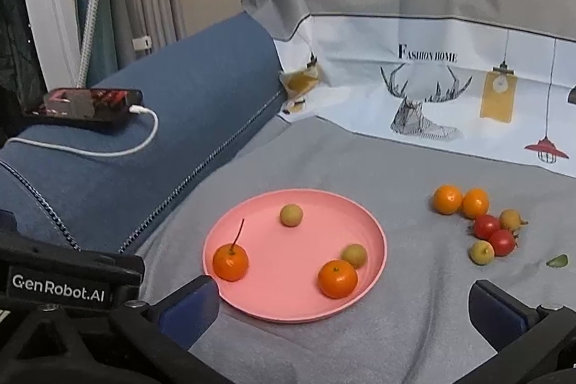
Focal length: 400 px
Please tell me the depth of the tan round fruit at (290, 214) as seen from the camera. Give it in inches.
The depth is 18.6 in.

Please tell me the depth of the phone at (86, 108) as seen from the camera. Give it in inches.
The depth is 15.2 in.

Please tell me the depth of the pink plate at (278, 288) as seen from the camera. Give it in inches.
The depth is 15.8 in.

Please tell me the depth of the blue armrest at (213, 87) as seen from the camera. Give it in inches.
The depth is 21.6 in.

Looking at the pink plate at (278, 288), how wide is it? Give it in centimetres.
I'd estimate 19.7 cm.

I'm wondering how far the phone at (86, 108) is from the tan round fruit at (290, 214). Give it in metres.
Approximately 0.279 m.

